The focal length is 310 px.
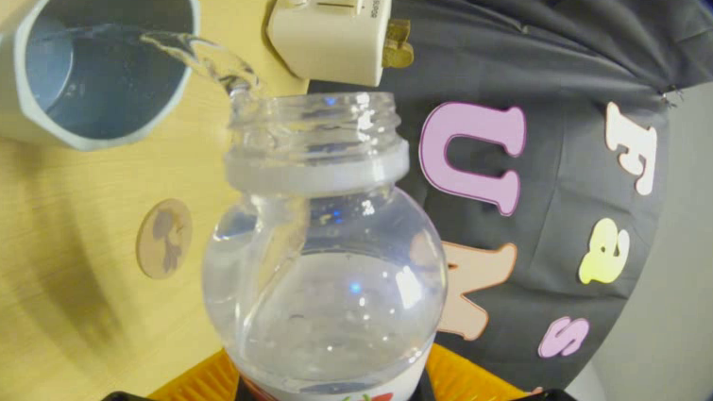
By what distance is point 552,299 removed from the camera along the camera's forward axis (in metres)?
0.764

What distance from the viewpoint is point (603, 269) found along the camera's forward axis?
2.461 ft

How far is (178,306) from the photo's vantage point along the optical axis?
0.260 meters

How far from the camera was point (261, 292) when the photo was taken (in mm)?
67

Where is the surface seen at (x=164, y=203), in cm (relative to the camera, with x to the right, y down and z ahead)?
(-16.2, 0.1, 22.7)

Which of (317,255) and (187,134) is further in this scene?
(187,134)

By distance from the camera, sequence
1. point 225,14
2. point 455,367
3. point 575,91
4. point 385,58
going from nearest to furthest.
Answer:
point 455,367 → point 225,14 → point 385,58 → point 575,91

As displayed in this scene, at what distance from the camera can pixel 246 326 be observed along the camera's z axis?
0.220ft

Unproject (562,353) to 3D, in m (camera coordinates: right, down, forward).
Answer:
(0.739, 0.597, 0.777)

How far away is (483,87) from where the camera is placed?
752mm

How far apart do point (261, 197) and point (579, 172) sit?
96.4cm

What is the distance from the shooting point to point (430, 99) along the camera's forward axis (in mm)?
761

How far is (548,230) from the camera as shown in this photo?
0.754 m

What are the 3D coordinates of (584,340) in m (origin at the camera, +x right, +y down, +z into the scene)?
(0.834, 0.554, 0.773)

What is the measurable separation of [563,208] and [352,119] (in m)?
0.909

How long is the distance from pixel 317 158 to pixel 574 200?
3.088 feet

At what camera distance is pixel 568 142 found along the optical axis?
2.428 ft

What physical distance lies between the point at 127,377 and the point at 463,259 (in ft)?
2.524

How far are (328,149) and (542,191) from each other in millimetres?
864

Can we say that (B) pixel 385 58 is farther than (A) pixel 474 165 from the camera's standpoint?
No

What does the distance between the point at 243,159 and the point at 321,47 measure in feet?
1.222

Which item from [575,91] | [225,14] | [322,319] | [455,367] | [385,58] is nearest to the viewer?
[322,319]
